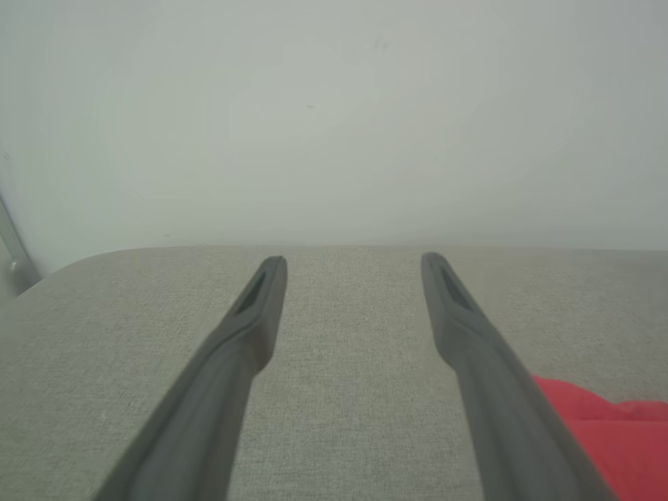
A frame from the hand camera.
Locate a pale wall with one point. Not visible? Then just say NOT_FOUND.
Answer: <373, 105>
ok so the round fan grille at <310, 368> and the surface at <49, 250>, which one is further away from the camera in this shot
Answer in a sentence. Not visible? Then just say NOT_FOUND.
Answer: NOT_FOUND
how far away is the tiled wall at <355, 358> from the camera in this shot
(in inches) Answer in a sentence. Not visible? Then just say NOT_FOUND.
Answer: NOT_FOUND
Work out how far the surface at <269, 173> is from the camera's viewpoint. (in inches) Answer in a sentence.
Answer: The distance from the camera to the surface at <269, 173> is 23.7 inches.
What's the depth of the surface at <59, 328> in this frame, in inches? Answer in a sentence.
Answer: Measured from the camera, the surface at <59, 328> is 13.2 inches away.
